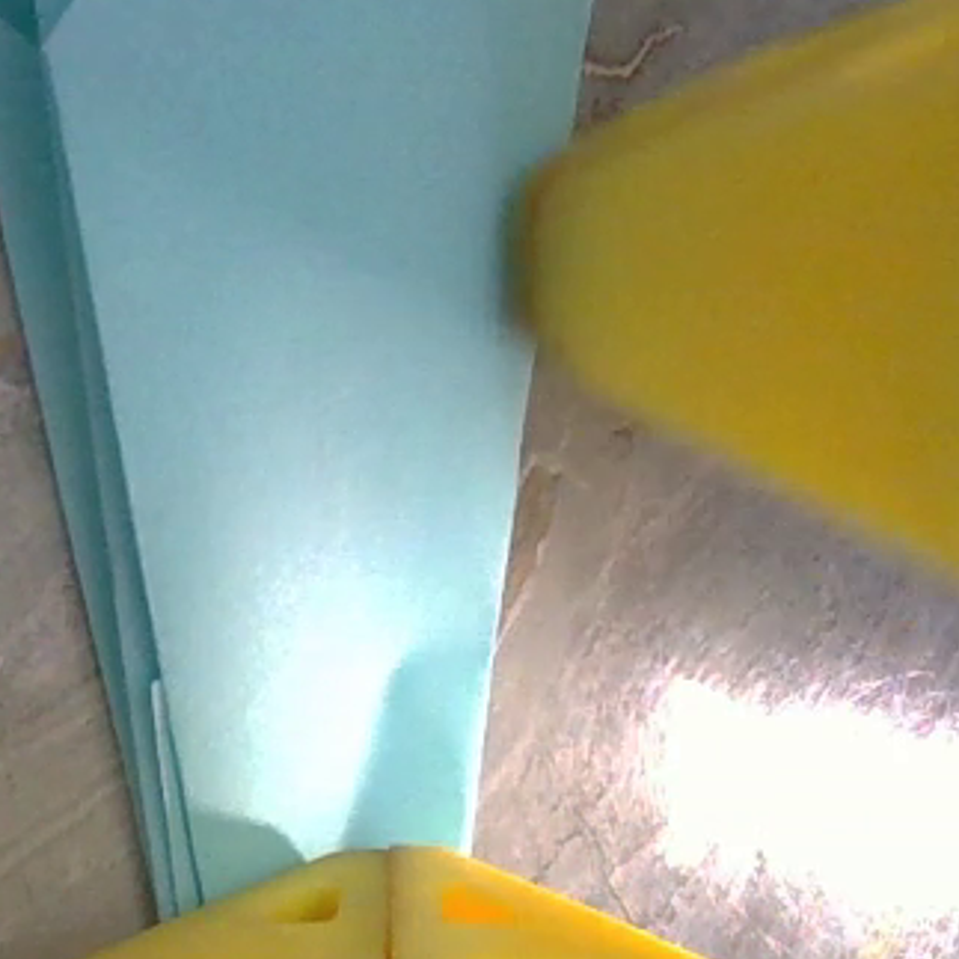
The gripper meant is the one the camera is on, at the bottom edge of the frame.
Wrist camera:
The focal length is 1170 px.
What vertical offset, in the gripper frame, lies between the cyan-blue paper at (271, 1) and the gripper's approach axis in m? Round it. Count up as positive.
0.07
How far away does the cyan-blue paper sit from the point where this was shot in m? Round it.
0.08
